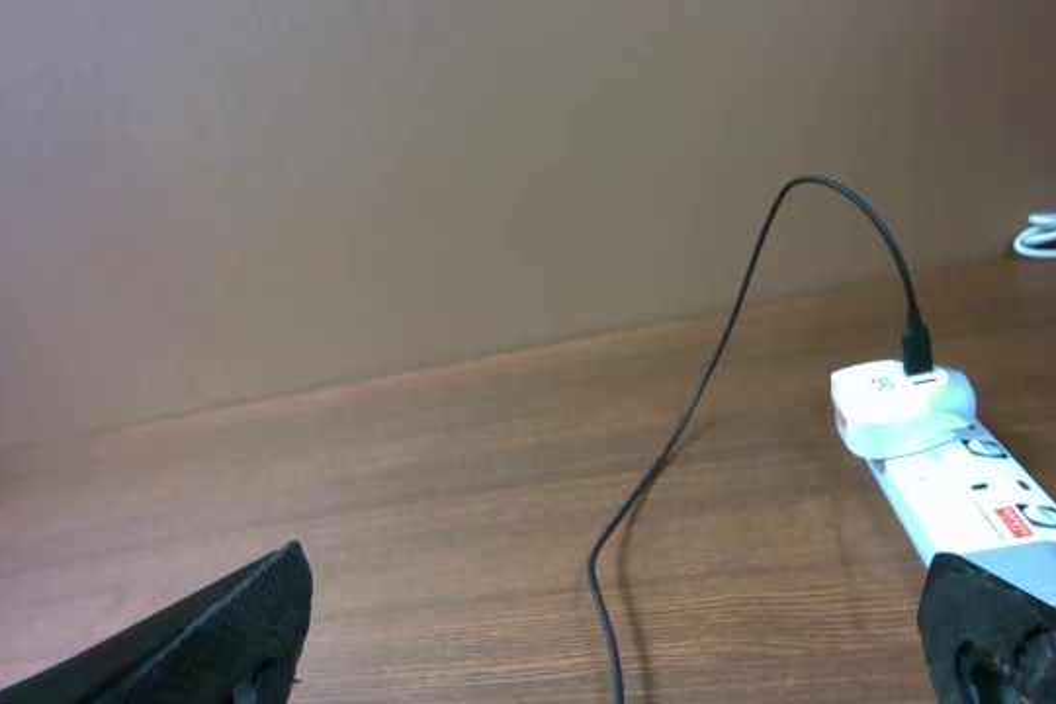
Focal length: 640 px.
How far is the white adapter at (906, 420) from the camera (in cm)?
35.9
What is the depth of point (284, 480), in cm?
52.4
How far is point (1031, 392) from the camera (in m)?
0.399
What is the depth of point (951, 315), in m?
0.507
